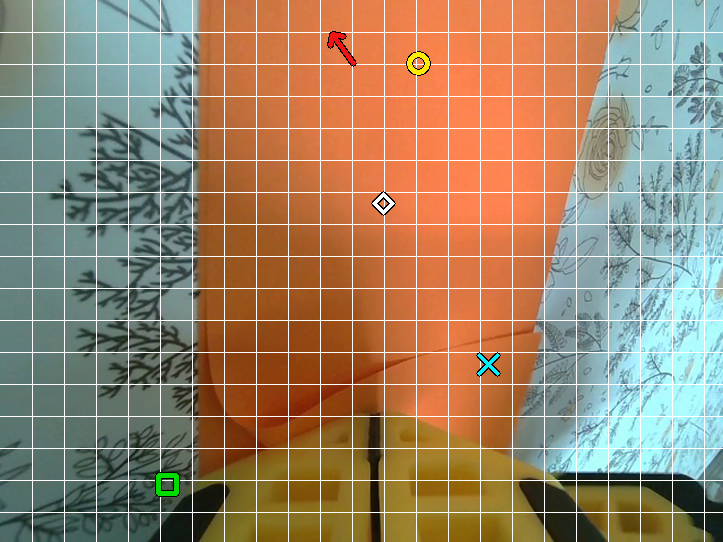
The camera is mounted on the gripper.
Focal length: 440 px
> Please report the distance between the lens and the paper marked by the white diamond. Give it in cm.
roughly 7.9 centimeters
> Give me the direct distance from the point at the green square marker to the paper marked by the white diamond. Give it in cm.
roughly 5.8 centimeters
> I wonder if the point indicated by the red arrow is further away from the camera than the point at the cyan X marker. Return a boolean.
false
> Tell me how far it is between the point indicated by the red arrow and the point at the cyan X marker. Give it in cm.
roughly 9.0 centimeters
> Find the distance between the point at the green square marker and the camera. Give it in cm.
roughly 6.8 centimeters
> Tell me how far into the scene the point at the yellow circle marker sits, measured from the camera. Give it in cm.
roughly 7.5 centimeters
